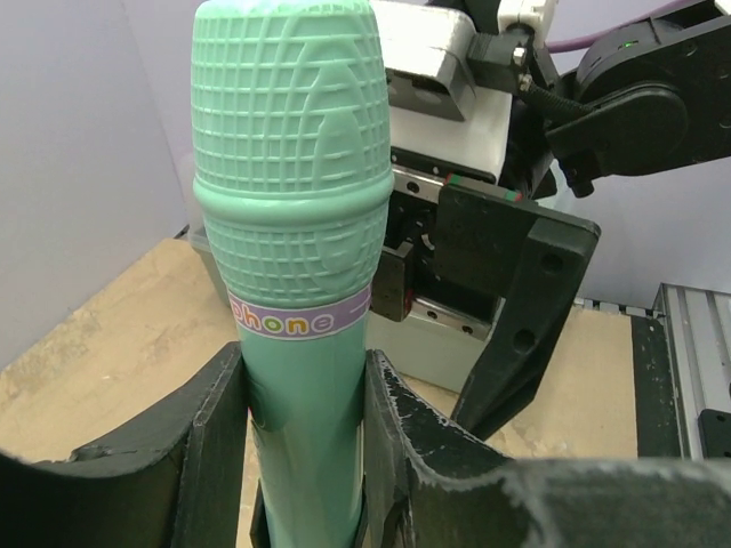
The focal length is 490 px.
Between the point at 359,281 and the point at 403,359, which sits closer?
the point at 359,281

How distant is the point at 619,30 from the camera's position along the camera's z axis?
0.25 meters

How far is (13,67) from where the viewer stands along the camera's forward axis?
54.5 centimetres

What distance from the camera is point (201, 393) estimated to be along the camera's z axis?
0.330 feet

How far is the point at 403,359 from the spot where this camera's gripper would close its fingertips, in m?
0.38

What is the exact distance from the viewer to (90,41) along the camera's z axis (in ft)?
2.07

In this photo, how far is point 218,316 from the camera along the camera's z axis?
0.65m

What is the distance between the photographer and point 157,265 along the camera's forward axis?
0.75 m

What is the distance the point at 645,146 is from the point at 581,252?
0.09 meters

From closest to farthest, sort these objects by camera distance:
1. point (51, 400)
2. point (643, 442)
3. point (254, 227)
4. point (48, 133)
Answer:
point (254, 227) → point (643, 442) → point (51, 400) → point (48, 133)

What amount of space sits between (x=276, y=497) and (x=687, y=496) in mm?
136

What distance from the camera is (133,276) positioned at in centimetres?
73.1

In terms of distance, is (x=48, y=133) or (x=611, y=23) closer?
(x=611, y=23)

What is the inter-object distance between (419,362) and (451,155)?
337mm

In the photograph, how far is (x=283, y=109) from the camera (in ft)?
0.30

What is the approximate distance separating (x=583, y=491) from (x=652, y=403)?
55.5cm

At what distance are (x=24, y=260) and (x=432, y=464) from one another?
690mm

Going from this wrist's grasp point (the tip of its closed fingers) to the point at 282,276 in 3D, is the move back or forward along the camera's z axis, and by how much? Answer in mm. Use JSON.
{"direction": "back", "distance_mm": 39}

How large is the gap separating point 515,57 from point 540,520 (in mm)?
163

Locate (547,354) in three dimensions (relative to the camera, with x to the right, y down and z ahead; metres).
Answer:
(0.071, 0.031, 0.197)

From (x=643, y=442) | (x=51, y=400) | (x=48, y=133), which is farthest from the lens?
(x=48, y=133)

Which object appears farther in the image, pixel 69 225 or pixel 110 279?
pixel 110 279

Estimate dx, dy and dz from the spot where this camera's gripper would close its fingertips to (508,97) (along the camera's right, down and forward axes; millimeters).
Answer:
(69, -90, 37)

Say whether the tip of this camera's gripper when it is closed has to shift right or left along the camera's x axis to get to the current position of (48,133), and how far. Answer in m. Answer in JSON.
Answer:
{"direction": "left", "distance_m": 0.386}

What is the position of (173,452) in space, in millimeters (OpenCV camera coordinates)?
(-28, 26, 70)

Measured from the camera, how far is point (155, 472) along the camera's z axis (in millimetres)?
60

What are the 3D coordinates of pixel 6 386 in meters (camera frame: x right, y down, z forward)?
(-0.432, 0.135, 0.559)
